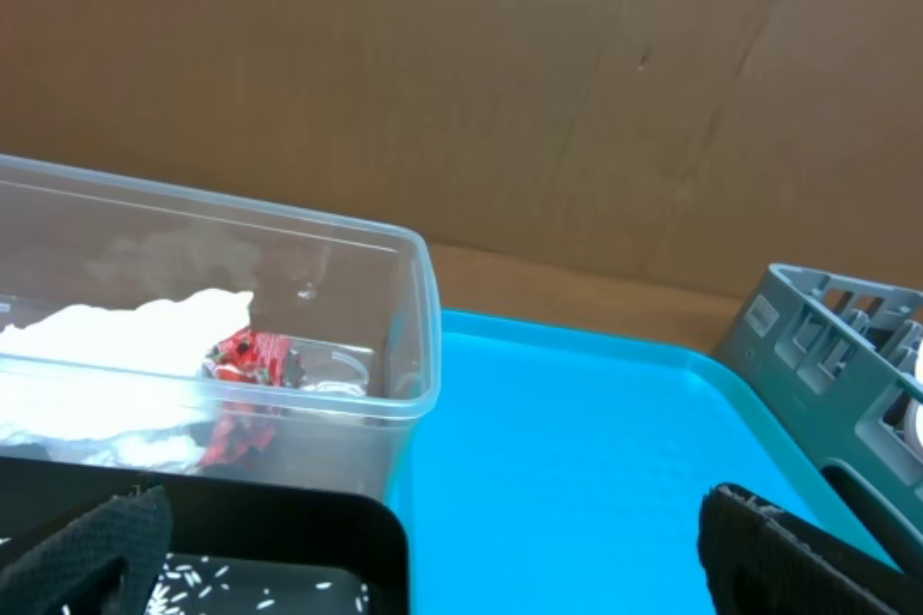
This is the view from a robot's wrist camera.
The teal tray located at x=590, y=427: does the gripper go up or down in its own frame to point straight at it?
Down.
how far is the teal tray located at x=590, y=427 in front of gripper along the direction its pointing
24.6 cm.
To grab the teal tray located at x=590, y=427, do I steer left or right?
Right.
